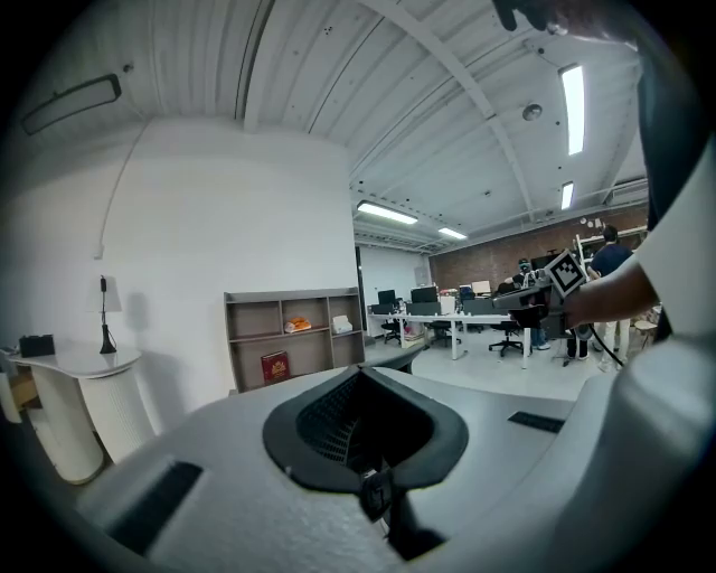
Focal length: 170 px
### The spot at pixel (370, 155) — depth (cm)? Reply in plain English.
The distance between the lens and the spot at pixel (370, 155) is 177.0 centimeters.

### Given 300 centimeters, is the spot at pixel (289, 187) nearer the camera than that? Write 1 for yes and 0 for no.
1

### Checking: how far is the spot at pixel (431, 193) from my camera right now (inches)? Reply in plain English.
The depth of the spot at pixel (431, 193) is 103.8 inches.

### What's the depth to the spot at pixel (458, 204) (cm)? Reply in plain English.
The spot at pixel (458, 204) sits 299.8 centimeters from the camera.

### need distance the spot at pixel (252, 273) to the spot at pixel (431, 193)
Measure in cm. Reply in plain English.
Straight-line distance, the spot at pixel (252, 273) to the spot at pixel (431, 193): 297.1 centimeters.

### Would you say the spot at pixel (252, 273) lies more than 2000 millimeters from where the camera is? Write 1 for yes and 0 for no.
0

